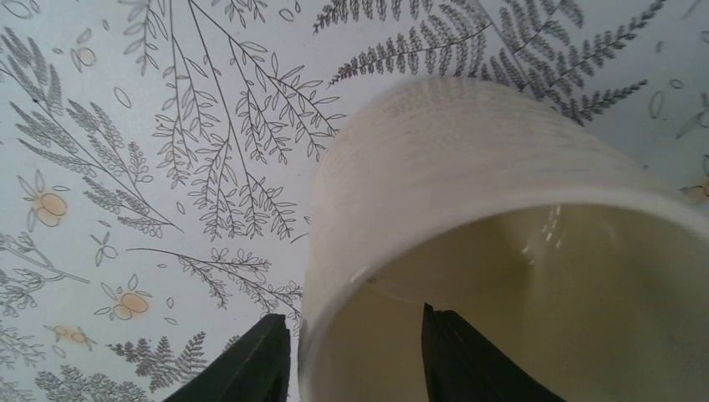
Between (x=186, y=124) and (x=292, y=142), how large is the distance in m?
0.040

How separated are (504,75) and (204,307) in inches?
6.59

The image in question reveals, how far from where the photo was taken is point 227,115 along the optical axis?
134 mm

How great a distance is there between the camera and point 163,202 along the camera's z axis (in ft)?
0.495

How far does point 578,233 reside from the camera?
0.410ft

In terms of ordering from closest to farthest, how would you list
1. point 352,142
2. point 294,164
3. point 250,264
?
1. point 352,142
2. point 294,164
3. point 250,264

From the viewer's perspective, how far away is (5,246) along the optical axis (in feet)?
0.533

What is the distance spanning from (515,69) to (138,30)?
131 mm

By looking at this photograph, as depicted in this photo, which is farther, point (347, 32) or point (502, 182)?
point (347, 32)

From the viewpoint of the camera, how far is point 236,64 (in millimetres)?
126

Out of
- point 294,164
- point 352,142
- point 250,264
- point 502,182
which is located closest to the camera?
point 502,182

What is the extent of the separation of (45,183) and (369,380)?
15.2 cm

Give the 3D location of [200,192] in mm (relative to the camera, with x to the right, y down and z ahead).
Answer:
(-65, -5, 148)

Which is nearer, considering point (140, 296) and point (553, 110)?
point (553, 110)

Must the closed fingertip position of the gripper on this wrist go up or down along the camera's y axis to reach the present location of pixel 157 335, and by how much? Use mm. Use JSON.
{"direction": "down", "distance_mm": 34}

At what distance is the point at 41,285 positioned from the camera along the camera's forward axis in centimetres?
17.2

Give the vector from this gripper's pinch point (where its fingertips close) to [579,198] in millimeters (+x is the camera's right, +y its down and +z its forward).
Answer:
(32, -35, -41)

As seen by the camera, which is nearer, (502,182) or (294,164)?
(502,182)

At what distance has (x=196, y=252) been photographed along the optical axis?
162 millimetres

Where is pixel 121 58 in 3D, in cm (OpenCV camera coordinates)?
(-8.3, -5.1, 12.6)

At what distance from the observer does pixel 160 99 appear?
13.2 cm

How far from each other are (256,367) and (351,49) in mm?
102

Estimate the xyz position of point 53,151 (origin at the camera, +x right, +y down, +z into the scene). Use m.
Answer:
(-0.121, -0.021, 0.141)

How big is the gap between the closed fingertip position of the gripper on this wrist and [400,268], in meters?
0.065

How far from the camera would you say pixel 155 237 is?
0.159 metres

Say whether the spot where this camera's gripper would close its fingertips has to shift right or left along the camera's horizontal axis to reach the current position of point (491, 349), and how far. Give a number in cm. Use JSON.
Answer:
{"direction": "right", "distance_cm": 2.4}

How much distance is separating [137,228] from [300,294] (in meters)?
0.078
